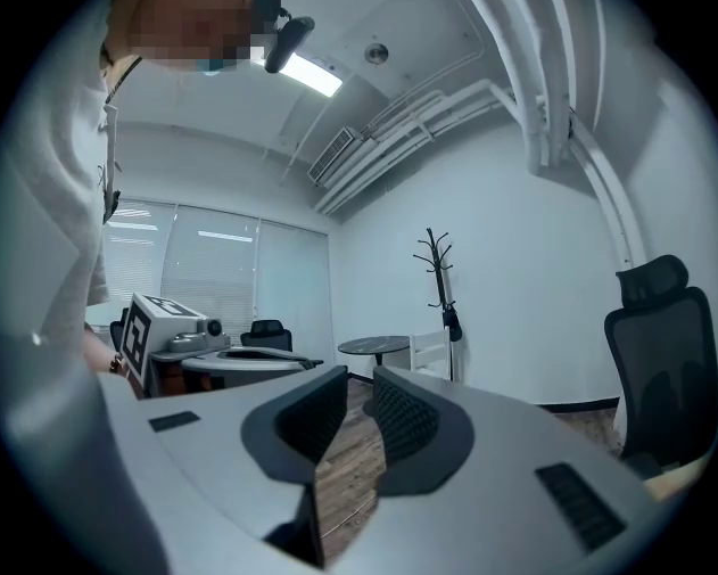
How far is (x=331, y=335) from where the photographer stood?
100.86 inches

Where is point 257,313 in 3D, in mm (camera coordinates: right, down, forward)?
(-1211, 321, 1872)

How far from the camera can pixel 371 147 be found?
162.1 centimetres

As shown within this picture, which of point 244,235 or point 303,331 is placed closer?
point 244,235

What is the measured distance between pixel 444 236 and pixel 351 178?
141.3cm

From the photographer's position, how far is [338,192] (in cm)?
234.6

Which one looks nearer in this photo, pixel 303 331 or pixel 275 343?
pixel 275 343

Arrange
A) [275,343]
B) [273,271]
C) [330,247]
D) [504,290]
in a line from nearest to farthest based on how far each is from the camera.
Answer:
[504,290], [275,343], [273,271], [330,247]

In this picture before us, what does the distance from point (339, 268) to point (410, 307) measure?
1414mm

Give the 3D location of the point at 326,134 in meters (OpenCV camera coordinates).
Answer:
(-0.458, -2.081, 1.832)

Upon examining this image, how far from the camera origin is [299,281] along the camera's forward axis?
7.634ft

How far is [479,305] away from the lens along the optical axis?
4.325ft

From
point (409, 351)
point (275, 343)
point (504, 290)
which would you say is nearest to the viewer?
point (504, 290)

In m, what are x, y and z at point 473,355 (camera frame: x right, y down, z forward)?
(1.038, 0.629, 1.329)

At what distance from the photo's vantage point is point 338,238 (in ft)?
9.41

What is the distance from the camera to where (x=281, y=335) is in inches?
67.69

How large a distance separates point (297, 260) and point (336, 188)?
3.827 feet

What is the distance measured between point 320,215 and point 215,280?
1831mm

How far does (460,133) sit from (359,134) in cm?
118.4

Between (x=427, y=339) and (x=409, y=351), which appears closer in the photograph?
(x=427, y=339)

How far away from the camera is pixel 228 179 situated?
5.604 ft

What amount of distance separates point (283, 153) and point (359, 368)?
3.39 meters

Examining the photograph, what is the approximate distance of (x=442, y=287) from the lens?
1418 millimetres
